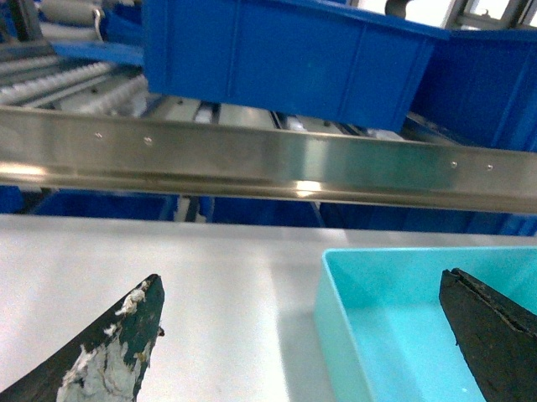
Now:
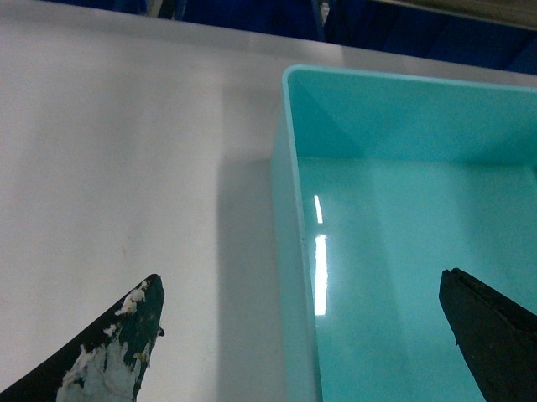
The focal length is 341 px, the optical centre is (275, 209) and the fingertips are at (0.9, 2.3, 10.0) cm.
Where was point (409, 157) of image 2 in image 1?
[408, 301]
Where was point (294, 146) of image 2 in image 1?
[339, 298]
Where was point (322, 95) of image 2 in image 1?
[346, 265]
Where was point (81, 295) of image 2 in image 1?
out of view
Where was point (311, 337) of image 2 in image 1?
out of view
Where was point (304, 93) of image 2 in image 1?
[336, 265]
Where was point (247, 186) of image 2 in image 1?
[300, 333]
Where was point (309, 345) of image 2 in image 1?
out of view
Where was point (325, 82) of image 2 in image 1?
[347, 257]
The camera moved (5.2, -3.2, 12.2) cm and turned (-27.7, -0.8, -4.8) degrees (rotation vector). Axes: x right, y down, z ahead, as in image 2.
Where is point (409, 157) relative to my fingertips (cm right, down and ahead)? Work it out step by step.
Same point in image 1: (408, 301)
Lens distortion: small, but there's too little parallax to triangulate reliably
Estimated depth: about 31.4 cm
Right of the camera = (x - centre x) * depth / focal length = (409 - 275) * 31.4 / 341 = 12.3 cm
Down from the camera = (y - centre y) * depth / focal length = (157 - 209) * 31.4 / 341 = -4.8 cm
From the fingertips = (right, down, depth) - fingertips = (12.3, -4.8, 31.4) - (0.9, 2.3, 10.0) = (11.4, -7.1, 21.4) cm
Between the fingers? no
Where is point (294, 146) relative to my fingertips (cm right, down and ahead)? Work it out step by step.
Same point in image 1: (339, 298)
Lens distortion: small
With the camera's turn undone = (339, 298) rotated by (27.7, 0.8, 4.8) degrees = (343, 135)
Disparity in x = 343 - 294 = 49 px
Pixels from centre = 343 - 275 = 68 px
Depth = (focal length * move right - pixels from centre * move ahead) / disparity = (341 * 5.2 - 68 * 12.2) / 49 = (1773.2 - 829.6) / 49 = 943.6 / 49 = 19.3 cm
Right of the camera = (x - centre x) * depth / focal length = (294 - 275) * 19.3 / 341 = 1.1 cm
Down from the camera = (y - centre y) * depth / focal length = (146 - 209) * 19.3 / 341 = -3.6 cm
From the fingertips = (right, down, depth) - fingertips = (1.1, -3.6, 19.3) - (0.9, 2.3, 10.0) = (0.2, -5.9, 9.3) cm
Between the fingers? no
